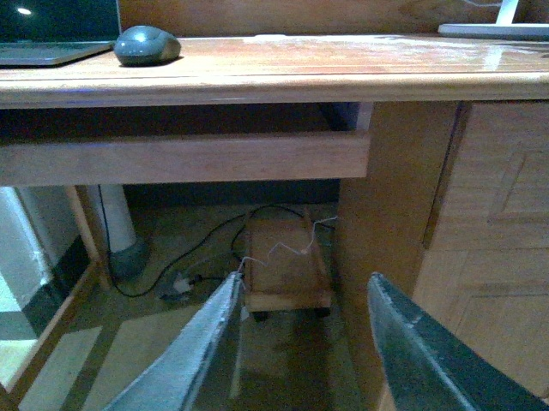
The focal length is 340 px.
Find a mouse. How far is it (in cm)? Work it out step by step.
Position in the image: (143, 44)
Endpoints: (114, 45), (180, 45)
Size in pixels = 180 − 114 = 66 px
Real size ≈ 7.1 cm
Depth = focal length × real size / size in pixels = 340 × 7.1 / 66 = 36.6 cm
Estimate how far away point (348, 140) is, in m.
0.35
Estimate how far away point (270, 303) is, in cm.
100.4
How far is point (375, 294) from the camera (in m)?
0.10
